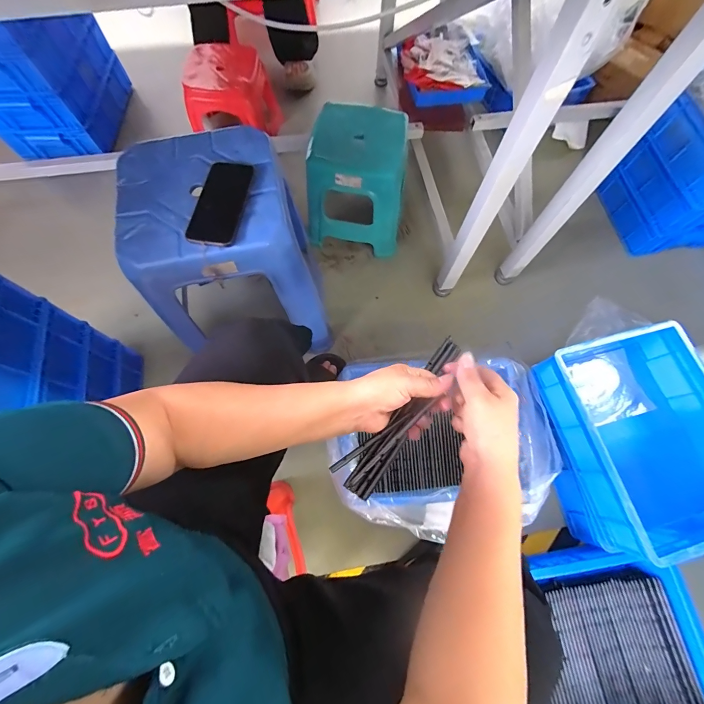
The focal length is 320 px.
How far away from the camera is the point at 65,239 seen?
129.8cm

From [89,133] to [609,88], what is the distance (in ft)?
5.858

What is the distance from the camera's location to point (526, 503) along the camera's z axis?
628 mm

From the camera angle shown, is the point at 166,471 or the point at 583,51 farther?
the point at 583,51

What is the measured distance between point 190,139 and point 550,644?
0.884 metres

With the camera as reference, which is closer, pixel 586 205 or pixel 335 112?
pixel 335 112

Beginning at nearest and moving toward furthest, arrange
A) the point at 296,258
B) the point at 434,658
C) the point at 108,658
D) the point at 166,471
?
the point at 108,658, the point at 434,658, the point at 166,471, the point at 296,258

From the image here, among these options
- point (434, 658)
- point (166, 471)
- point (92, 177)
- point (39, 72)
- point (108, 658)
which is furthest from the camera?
point (92, 177)

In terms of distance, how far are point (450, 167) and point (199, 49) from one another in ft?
2.802

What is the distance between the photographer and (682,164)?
0.845 metres

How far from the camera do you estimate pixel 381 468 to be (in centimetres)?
37.6

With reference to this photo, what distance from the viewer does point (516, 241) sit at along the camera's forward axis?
87.6 centimetres

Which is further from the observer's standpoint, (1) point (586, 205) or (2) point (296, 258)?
(1) point (586, 205)

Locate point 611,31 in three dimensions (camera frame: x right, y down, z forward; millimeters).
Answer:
(738, -912, 921)

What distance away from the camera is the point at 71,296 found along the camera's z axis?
4.698 ft

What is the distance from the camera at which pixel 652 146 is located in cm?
88.2

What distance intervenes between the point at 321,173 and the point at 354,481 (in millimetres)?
715

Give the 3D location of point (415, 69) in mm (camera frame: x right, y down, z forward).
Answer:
(190, -841, 962)

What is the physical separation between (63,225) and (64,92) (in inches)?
18.62

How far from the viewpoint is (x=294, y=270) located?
0.594 meters

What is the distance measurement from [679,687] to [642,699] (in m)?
0.073

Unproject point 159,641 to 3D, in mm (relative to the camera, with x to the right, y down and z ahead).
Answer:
(-108, 162, 181)

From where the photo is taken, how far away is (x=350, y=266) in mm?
1014
